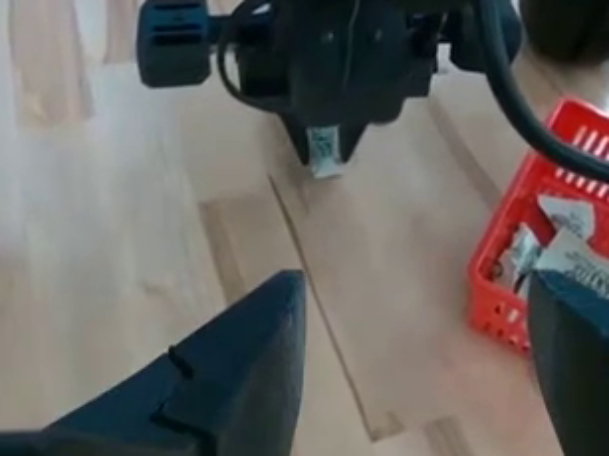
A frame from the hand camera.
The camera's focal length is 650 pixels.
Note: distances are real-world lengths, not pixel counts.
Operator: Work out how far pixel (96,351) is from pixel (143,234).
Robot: roughly 2.7 inches
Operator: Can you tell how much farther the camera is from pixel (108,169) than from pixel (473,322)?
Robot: It's 2.0 inches deeper.
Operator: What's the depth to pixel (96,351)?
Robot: Depth: 12.4 inches.
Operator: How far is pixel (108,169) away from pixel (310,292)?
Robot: Around 5.4 inches, point to point.
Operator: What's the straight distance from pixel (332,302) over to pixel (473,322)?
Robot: About 2.9 inches, straight-line.
